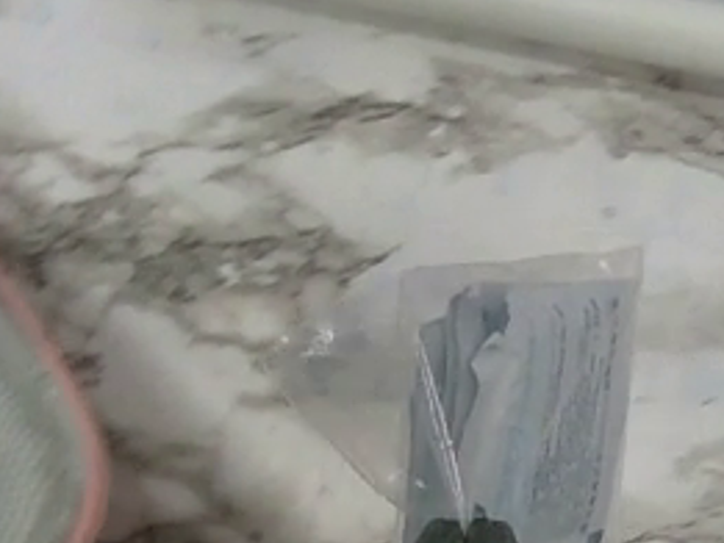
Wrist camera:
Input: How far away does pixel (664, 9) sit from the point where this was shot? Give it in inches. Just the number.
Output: 13.8
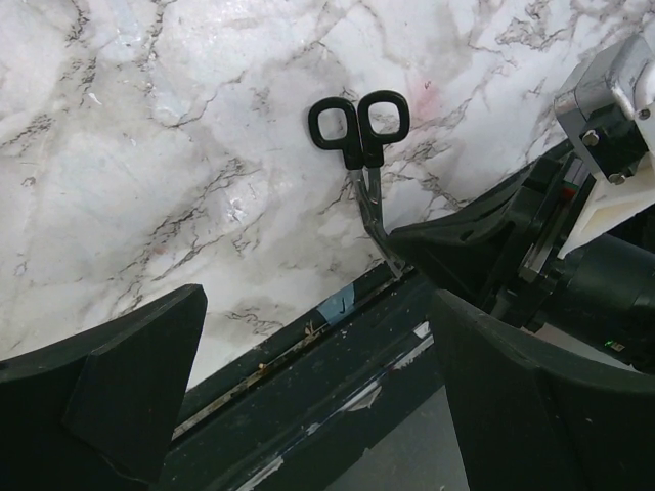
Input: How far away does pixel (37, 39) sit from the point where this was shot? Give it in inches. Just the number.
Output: 7.1
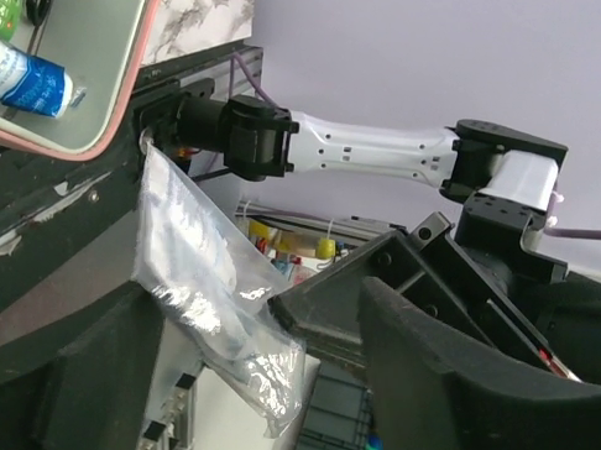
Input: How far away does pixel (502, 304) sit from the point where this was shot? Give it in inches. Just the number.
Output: 8.5
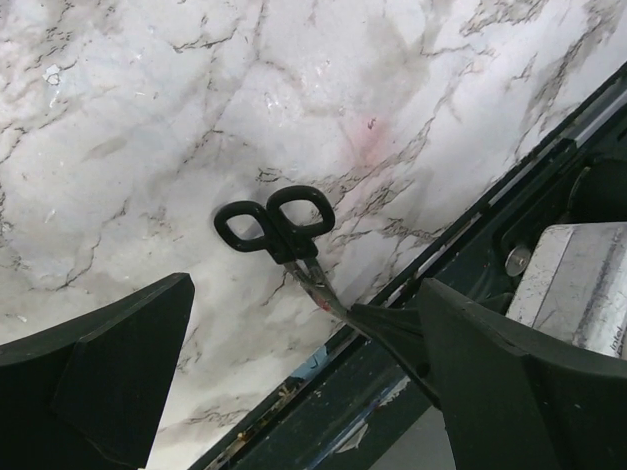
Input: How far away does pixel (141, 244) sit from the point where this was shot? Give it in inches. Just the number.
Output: 7.7
